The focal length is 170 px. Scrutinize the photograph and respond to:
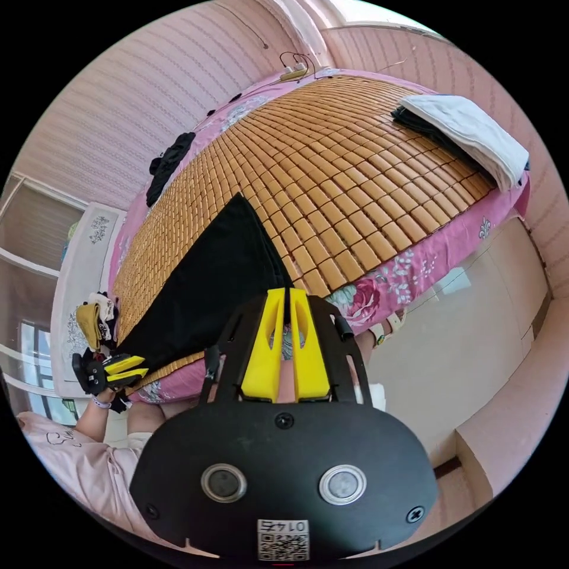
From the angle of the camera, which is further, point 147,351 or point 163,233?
point 163,233

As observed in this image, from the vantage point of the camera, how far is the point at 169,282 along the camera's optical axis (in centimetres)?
35.8

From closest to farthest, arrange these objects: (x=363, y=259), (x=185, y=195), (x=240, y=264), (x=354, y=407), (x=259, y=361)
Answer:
(x=354, y=407)
(x=259, y=361)
(x=363, y=259)
(x=240, y=264)
(x=185, y=195)

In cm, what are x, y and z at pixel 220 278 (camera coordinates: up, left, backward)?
(2.1, 11.1, -27.1)

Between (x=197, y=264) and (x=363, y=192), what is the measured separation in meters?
0.32

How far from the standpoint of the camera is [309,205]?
0.23 metres

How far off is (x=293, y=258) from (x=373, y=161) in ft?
0.67

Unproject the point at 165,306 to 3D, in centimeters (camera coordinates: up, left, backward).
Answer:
(-4.1, 30.1, -35.1)

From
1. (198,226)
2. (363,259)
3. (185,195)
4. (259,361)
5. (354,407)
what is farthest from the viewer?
(185,195)

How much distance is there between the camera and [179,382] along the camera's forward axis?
11.87 inches

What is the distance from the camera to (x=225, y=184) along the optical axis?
13.42 inches

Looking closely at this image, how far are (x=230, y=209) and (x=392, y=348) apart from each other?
70.1 cm

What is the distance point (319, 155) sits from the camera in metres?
0.24

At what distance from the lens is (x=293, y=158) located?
0.26m

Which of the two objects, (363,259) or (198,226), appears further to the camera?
(198,226)

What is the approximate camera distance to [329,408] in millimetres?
47

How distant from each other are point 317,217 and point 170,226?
1.624 feet

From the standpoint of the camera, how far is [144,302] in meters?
0.43

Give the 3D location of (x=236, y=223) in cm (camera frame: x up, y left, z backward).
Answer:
(12.0, 8.8, -27.9)

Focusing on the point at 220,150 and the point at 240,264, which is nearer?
the point at 240,264

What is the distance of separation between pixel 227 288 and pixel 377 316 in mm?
226

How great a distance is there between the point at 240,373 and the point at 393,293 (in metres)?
0.19

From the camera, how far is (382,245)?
0.17 meters
